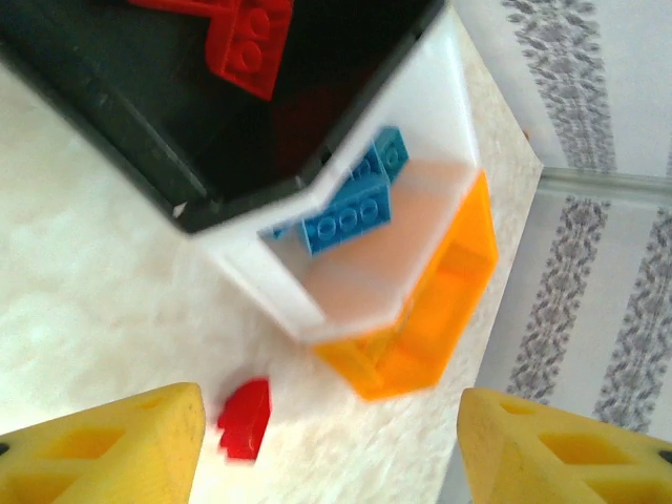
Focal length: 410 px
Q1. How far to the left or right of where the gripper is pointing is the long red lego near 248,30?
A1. left 4.1 cm

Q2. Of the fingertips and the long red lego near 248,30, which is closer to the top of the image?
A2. the long red lego near 248,30

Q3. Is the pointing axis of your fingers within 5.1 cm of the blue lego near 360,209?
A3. yes

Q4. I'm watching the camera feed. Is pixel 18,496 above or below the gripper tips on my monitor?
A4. below

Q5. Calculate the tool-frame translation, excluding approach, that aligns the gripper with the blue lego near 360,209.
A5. right 1.9 cm, down 2.2 cm

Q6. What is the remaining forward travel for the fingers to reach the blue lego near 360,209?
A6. 19.2 cm

